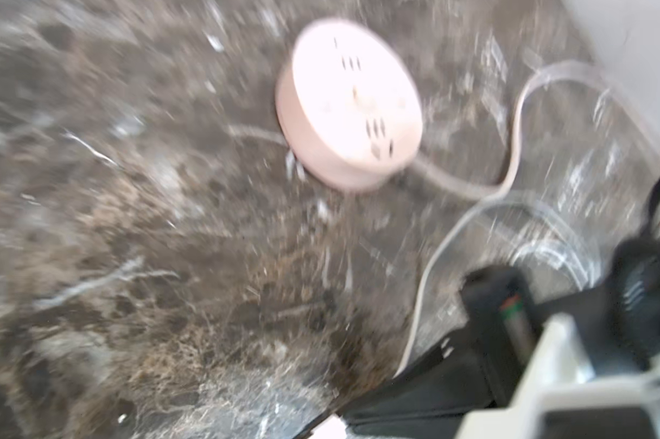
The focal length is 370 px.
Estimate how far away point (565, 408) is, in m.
0.098
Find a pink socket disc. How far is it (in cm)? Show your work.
Pixel: (350, 104)
Edge pixels: (297, 37), (394, 174)
Span in pixels = √((394 - 297)² + (174 - 37)²) = 168 px
Actual span ≈ 10.0 cm
Distance = focal length × actual span / span in pixels = 370 × 10.0 / 168 = 22.0 cm
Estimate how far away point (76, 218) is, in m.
0.174
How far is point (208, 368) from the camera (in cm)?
18.4
